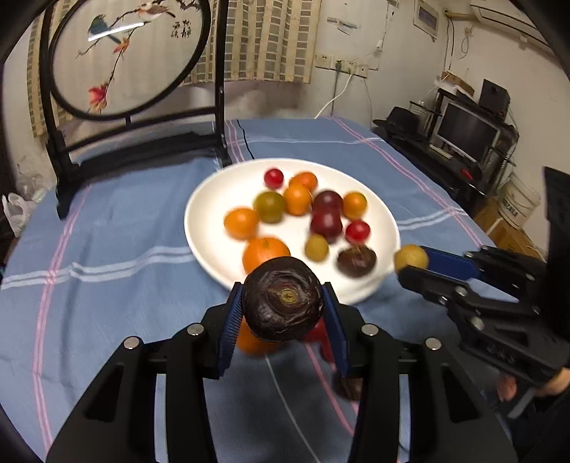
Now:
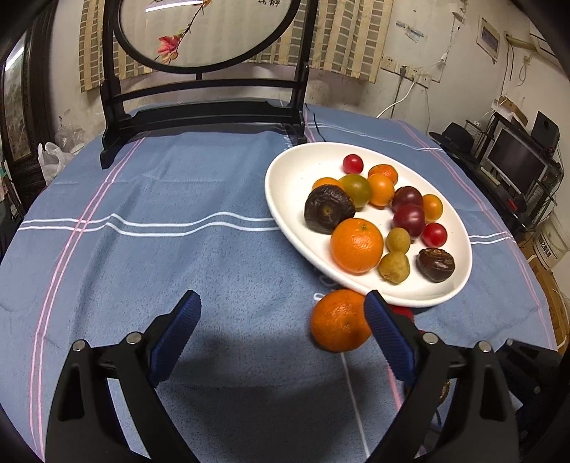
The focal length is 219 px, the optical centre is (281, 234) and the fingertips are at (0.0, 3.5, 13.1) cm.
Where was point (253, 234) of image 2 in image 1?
[182, 263]
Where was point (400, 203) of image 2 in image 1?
[317, 209]
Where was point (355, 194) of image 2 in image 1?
[267, 211]
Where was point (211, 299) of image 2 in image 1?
[154, 324]
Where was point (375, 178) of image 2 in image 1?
[290, 190]
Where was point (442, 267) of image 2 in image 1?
[360, 264]
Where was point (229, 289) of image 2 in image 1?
[166, 313]
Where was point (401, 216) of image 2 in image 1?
[317, 222]
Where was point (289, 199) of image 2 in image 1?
[211, 226]
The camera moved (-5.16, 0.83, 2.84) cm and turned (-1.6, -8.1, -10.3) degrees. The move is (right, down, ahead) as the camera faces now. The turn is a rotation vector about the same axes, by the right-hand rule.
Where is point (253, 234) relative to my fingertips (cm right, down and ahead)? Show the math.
Match in image 1: (182, 263)
Lens distortion: too large to triangulate
Depth ≈ 20.3 cm
Right of the camera = (x - centre x) * depth / focal length = (253 - 281) * 20.3 / 219 = -2.6 cm
Down from the camera = (y - centre y) * depth / focal length = (234 - 234) * 20.3 / 219 = 0.0 cm
From the fingertips = (right, down, depth) - fingertips = (-2.6, 0.0, 20.3) - (0.0, 3.5, 13.1) = (-2.6, -3.5, 7.2) cm
Between the fingers? no
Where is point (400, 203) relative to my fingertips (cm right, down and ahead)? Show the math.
Match in image 1: (317, 209)
Lens distortion: too large to triangulate
Depth ≈ 22.7 cm
Right of the camera ≈ 13.8 cm
Down from the camera ≈ -3.6 cm
From the fingertips = (right, down, depth) - fingertips = (13.8, -3.6, 22.7) - (0.0, 3.5, 13.1) = (13.8, -7.1, 9.6) cm
Between the fingers? no
